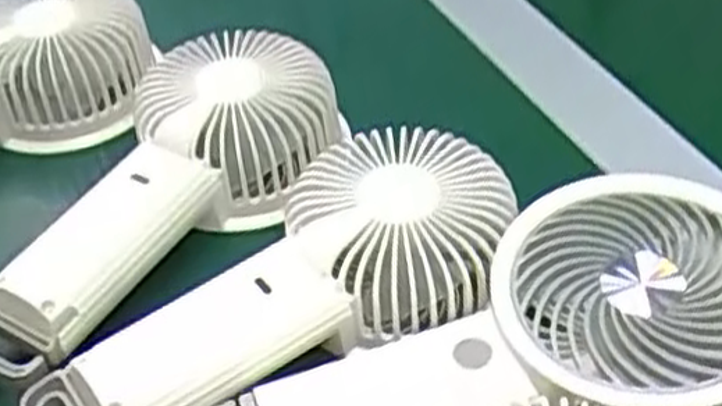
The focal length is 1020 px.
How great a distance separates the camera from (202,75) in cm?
41.2

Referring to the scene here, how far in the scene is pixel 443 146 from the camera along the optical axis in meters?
0.36

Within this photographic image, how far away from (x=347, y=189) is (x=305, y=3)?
319 millimetres

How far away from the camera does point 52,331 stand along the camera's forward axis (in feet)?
1.10

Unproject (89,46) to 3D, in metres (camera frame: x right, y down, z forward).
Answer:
(-0.110, -0.064, 0.412)

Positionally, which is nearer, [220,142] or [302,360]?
[302,360]

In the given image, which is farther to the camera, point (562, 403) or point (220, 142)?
point (220, 142)

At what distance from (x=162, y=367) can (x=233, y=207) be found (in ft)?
0.32

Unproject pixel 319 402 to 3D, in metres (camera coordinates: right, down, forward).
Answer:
(-0.013, 0.063, 0.321)

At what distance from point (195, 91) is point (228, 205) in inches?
1.91

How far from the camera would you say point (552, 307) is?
32.2 centimetres

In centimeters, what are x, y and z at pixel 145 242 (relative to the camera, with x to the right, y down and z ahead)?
(-8.1, 1.5, 37.8)

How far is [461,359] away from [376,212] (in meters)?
0.06

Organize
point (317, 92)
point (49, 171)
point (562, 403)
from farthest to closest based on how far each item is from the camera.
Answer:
1. point (49, 171)
2. point (317, 92)
3. point (562, 403)

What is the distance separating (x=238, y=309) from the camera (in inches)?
13.18

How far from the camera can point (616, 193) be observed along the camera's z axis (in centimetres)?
34.9

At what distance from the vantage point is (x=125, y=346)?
330 millimetres

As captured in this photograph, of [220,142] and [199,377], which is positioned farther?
[220,142]

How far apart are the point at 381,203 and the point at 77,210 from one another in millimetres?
115

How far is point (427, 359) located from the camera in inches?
12.56

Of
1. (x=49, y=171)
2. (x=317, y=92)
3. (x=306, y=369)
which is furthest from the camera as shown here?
(x=49, y=171)

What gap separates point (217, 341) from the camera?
326 millimetres
